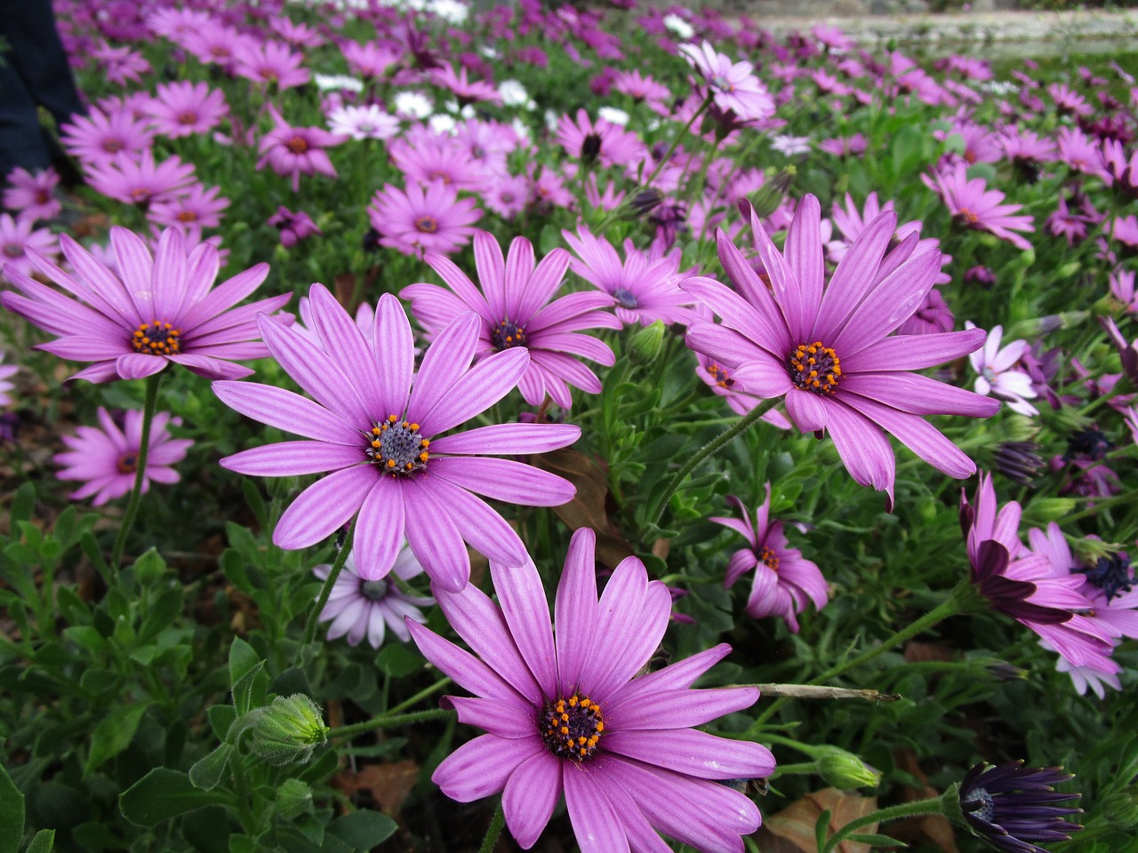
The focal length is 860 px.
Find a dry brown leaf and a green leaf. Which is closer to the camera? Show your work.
Dry brown leaf: at (588, 502), depth ≈ 19.6 cm
Green leaf: at (164, 797), depth ≈ 16.5 cm
Compare the depths: 16.5 < 19.6
Closer: green leaf
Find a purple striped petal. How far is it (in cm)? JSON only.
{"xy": [576, 608], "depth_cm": 14.5}
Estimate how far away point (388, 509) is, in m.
0.139
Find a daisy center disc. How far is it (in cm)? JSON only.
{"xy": [572, 728], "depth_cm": 14.3}
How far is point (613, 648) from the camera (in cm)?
14.7
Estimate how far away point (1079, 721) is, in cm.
25.6
